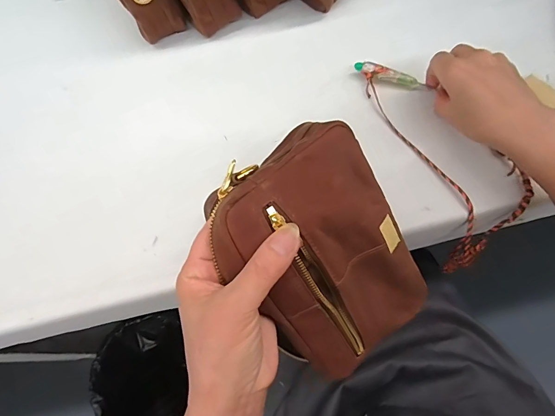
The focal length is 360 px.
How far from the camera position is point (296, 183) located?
0.229m

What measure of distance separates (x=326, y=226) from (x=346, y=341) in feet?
0.336

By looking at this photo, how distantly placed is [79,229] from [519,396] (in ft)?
1.769

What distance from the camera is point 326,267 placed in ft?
0.798

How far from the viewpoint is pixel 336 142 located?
0.241 m

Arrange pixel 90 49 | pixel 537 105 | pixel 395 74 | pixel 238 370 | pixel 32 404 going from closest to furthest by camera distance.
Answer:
1. pixel 238 370
2. pixel 537 105
3. pixel 395 74
4. pixel 90 49
5. pixel 32 404

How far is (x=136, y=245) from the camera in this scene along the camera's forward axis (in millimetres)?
355

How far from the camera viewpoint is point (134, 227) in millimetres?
364

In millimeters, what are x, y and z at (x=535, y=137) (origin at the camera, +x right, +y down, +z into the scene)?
(211, -57, 299)

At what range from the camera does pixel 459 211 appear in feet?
1.188

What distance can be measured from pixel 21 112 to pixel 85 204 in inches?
6.14

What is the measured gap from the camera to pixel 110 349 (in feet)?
2.667

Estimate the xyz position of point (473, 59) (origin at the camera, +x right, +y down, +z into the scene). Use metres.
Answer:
(0.180, -0.137, 0.337)

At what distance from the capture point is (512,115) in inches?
11.90

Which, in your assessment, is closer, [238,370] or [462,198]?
[238,370]

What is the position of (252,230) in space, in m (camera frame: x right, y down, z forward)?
(-0.015, 0.014, 0.225)

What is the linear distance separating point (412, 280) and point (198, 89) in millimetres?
310

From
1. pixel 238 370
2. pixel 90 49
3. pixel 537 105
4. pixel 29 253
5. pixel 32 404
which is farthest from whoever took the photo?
pixel 32 404

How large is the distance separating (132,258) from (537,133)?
0.373 m

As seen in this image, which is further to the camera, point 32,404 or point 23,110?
point 32,404

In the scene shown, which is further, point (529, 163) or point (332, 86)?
point (332, 86)

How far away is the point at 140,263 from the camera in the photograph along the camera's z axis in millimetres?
349

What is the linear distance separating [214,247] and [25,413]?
2010mm
